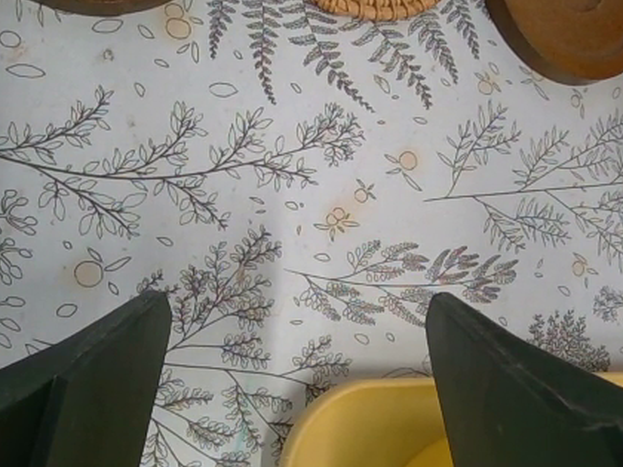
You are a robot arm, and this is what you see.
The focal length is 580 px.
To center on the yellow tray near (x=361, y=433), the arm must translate right.
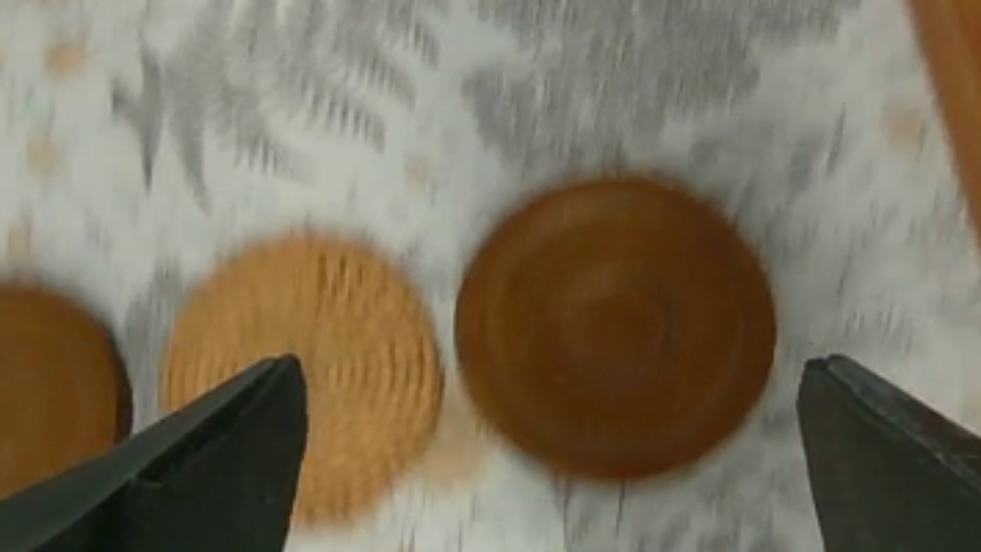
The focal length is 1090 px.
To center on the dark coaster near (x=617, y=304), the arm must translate right.
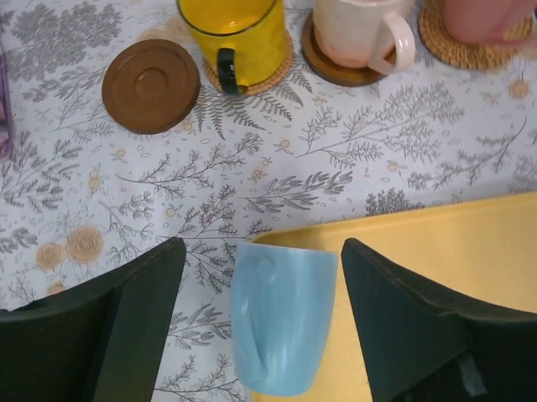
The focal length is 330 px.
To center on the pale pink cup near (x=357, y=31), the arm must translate right.
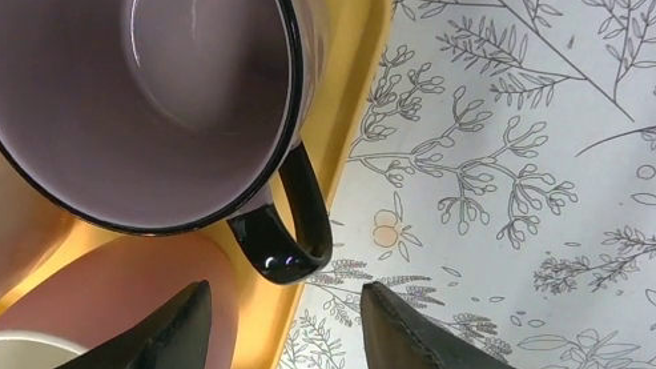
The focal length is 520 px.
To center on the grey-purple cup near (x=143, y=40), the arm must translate left.
